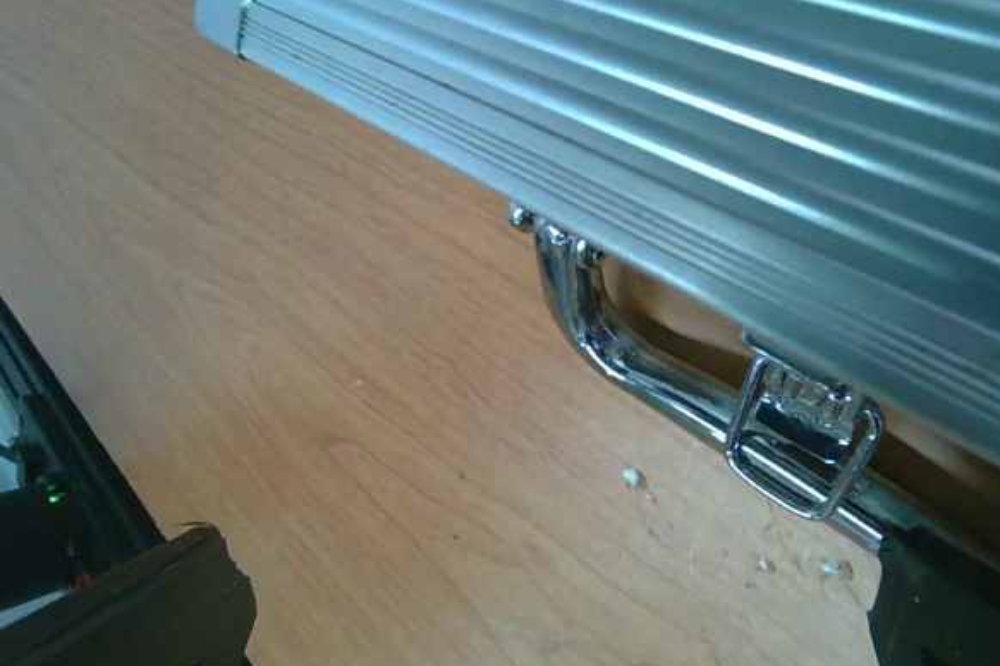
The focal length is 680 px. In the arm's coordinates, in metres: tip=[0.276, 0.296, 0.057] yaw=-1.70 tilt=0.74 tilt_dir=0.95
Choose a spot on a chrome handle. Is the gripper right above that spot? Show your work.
Chrome handle: pixel (645, 369)
Going straight down, the gripper lands at: (708, 480)
Error right in the picture ~ -0.010 m
Error up in the picture ~ 0.022 m
Picture right, in the arm's axes = (cos(yaw), sin(yaw)) = (cos(-1.70), sin(-1.70)) = (-0.129, -0.992)
Picture up, in the arm's axes = (-sin(yaw), cos(yaw)) = (0.992, -0.129)
Move = error right * picture right + error up * picture up = -0.010 * (-0.129, -0.992) + 0.022 * (0.992, -0.129) = (0.023, 0.007) m
Target = tip + move = (0.276, 0.296) + (0.023, 0.007) = (0.299, 0.303) m
Length of the move = sqrt(0.023**2 + 0.007**2) = 0.024 m
Lined up (within 0.02 m)? 0.024 >= 0.02, so no
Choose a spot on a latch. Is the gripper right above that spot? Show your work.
Latch: pixel (799, 440)
Going straight down, the gripper lands at: (708, 480)
Error right in the picture ~ 0.021 m
Error up in the picture ~ 0.016 m
Picture right, in the arm's axes = (cos(yaw), sin(yaw)) = (cos(-1.70), sin(-1.70)) = (-0.129, -0.992)
Picture up, in the arm's axes = (-sin(yaw), cos(yaw)) = (0.992, -0.129)
Move = error right * picture right + error up * picture up = 0.021 * (-0.129, -0.992) + 0.016 * (0.992, -0.129) = (0.013, -0.023) m
Target = tip + move = (0.276, 0.296) + (0.013, -0.023) = (0.289, 0.273) m
Length of the move = sqrt(0.013**2 + (-0.023)**2) = 0.026 m
Lined up (within 0.02 m)? 0.026 >= 0.02, so no
